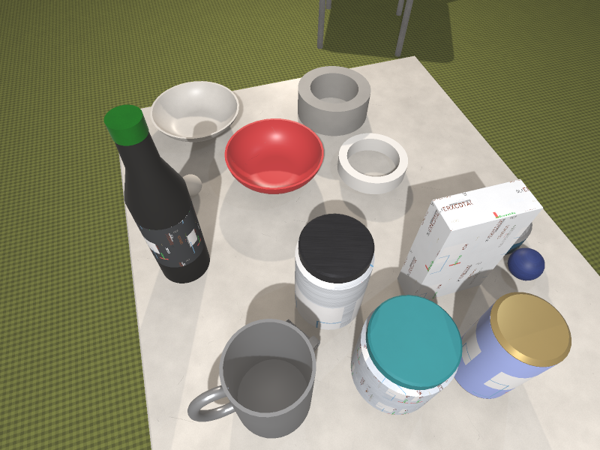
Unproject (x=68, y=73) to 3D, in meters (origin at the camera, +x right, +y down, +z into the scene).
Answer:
(-1.056, -0.693, 1.871)

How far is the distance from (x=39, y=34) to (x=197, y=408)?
2.370 meters

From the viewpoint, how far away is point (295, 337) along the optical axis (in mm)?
366

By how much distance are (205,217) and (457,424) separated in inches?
15.08

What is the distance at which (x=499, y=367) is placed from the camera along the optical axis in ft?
1.175

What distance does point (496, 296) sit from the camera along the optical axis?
0.493 meters

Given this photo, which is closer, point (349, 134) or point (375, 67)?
point (349, 134)

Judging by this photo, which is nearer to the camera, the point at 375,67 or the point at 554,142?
the point at 375,67

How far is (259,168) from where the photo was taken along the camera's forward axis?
603 millimetres

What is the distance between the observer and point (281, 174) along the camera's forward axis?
0.597 meters

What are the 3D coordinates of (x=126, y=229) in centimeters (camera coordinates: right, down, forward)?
(-58.6, 1.4, 138.2)

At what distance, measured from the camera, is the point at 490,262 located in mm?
447

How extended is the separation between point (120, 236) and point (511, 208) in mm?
1270

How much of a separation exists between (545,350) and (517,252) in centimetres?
18.5

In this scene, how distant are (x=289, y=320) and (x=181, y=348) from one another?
0.403 feet

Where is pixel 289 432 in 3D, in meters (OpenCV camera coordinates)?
(-0.010, 0.202, 0.399)

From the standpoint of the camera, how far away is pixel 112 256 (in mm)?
1319

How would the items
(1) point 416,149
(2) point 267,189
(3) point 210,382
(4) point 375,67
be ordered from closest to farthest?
(3) point 210,382
(2) point 267,189
(1) point 416,149
(4) point 375,67

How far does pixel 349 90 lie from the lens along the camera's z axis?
0.677 meters

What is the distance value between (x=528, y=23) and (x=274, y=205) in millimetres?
2274

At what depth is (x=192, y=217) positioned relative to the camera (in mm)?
429

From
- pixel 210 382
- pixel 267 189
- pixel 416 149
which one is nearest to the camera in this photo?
pixel 210 382

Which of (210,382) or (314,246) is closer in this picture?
(314,246)
